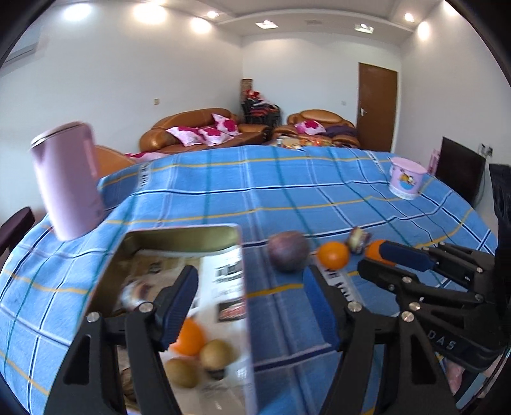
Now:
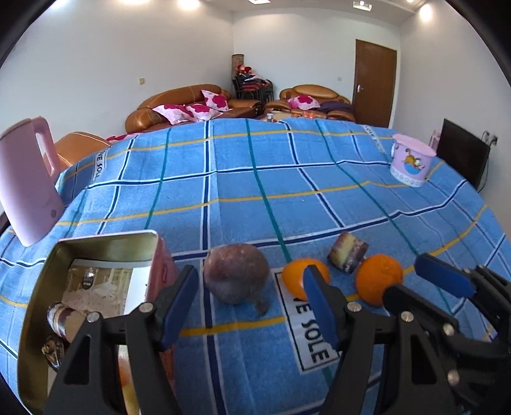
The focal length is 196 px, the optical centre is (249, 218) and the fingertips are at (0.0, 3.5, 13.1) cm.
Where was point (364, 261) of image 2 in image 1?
[369, 246]
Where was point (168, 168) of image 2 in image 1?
[212, 183]
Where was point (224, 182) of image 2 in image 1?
[262, 195]
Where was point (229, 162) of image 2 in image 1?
[264, 181]
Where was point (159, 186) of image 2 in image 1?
[206, 197]
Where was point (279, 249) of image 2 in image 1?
[311, 240]
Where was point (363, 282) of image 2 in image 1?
[371, 256]
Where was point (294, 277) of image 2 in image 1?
[327, 254]
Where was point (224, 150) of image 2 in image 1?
[258, 172]
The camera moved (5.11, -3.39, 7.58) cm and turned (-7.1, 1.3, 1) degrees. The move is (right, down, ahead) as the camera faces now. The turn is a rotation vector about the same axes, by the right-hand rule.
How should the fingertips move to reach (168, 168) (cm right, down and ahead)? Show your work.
In image 1: (212, 183)
Lens distortion: too large to triangulate
Depth: about 30.7 cm
Right of the camera: about -13.9 cm
Down from the camera: about -8.6 cm
Offset = (right, down, depth) - fingertips = (-13.9, -8.6, 30.7) - (0.0, 3.5, 13.1) = (-13.9, -12.1, 17.6) cm
Between the fingers? no
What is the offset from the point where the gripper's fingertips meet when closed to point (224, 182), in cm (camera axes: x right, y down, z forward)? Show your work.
In image 1: (262, 195)
Lens distortion: small
With the camera's turn undone = (262, 195) rotated by (7.1, -1.3, -1) degrees = (257, 170)
Disparity in x = 257 - 224 = 33 px
Pixels from centre = 257 - 249 = 8 px
Depth = (focal length * move right - pixels from centre * move ahead) / disparity = (196 * 5.11 - 8 * 7.58) / 33 = (1001.56 - 60.64) / 33 = 940.92 / 33 = 28.5 cm
Right of the camera: about -3.8 cm
Down from the camera: about -5.4 cm
Offset = (right, down, depth) - fingertips = (-3.8, -5.4, 28.5) - (0.0, 3.5, 13.1) = (-3.8, -8.9, 15.4) cm
Between the fingers? no
